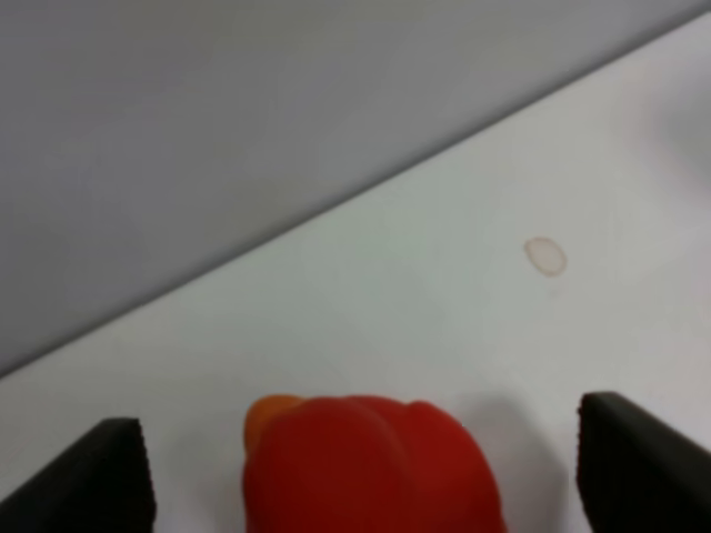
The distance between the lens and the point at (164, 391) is 14.6cm.
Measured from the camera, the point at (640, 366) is 14.4cm away.
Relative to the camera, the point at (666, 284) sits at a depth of 15.3cm.
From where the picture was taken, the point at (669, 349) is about 14.6cm away.
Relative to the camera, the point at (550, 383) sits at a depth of 14.3cm.
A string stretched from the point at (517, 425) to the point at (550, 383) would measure 1.2cm.
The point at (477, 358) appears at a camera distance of 14.6cm.
